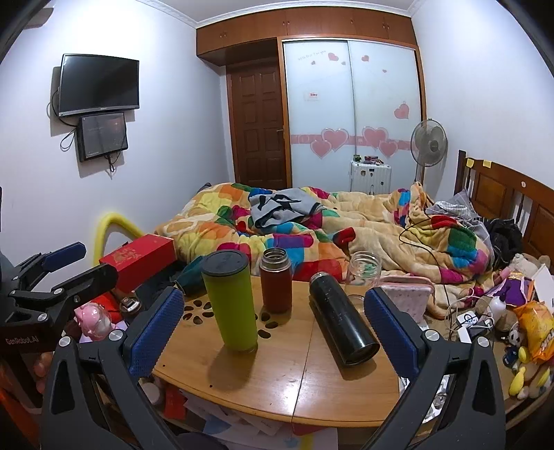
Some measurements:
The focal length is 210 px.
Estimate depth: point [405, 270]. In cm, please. 64.7 cm
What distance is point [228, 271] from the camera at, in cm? 25.3 cm
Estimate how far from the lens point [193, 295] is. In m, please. 0.474 m
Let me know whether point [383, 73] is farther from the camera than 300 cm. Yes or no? no
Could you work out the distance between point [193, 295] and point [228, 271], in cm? 28.2 cm
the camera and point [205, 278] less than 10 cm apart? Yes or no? no
